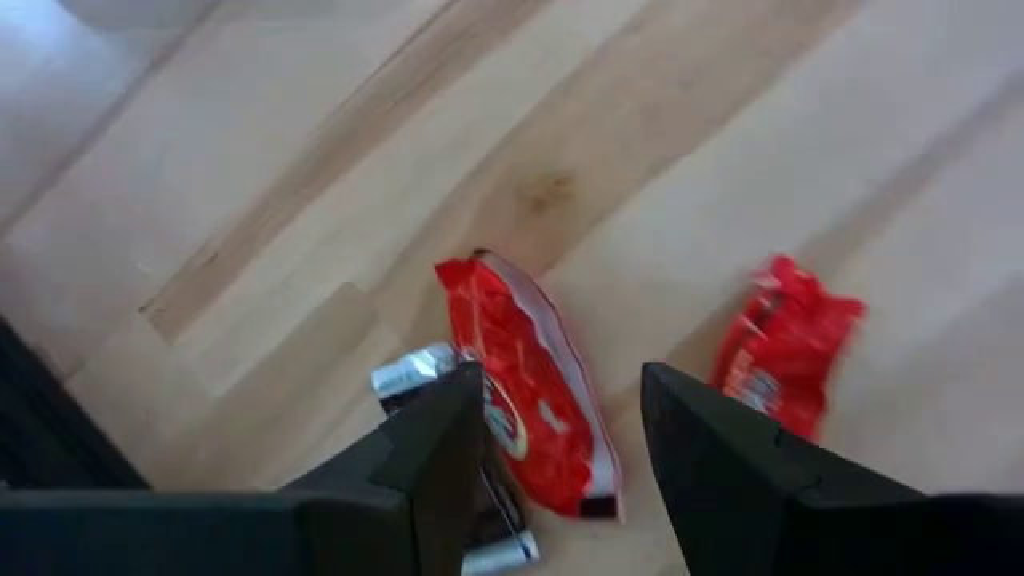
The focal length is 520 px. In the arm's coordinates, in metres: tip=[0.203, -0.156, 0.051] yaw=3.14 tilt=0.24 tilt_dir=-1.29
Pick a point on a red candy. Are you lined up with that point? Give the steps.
Red candy: pixel (536, 400)
Spot straight below the gripper: (562, 340)
Error right in the picture ≈ -0.007 m
Error up in the picture ≈ -0.017 m
Picture right, in the arm's axes = (cos(yaw), sin(yaw)) = (cos(3.14), sin(3.14)) = (-1.000, 0.002)
Picture up, in the arm's axes = (-sin(yaw), cos(yaw)) = (-0.002, -1.000)
Move = error right × picture right + error up × picture up = -0.007 × (-1.000, 0.002) + (-0.017) × (-0.002, -1.000) = (0.007, 0.017) m
Target = tip + move = (0.203, -0.156) + (0.007, 0.017) = (0.210, -0.139) m
Length of the move = √(0.007² + 0.017²) = 0.018 m
Lined up (within 0.02 m)? 0.018 < 0.02, so yes
